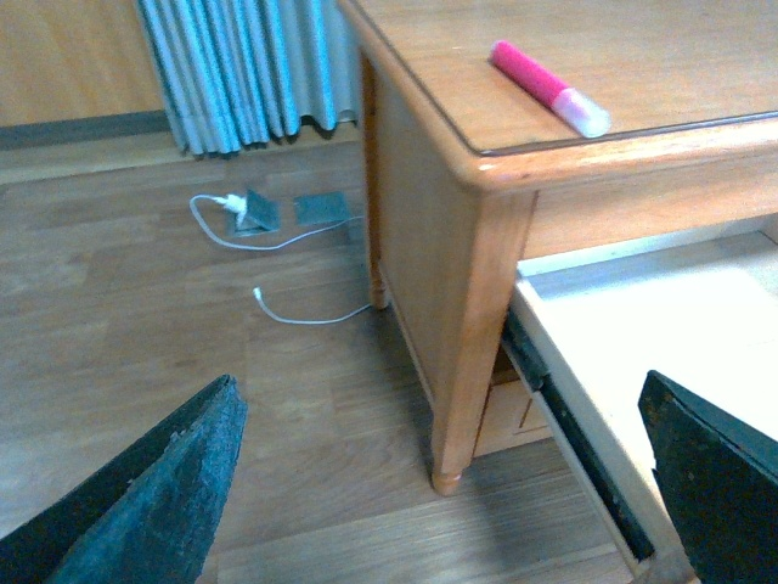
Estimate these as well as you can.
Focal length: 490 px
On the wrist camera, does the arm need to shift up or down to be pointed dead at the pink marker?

up

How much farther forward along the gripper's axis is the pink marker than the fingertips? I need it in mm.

255 millimeters

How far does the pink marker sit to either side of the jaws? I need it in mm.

right: 90 millimeters

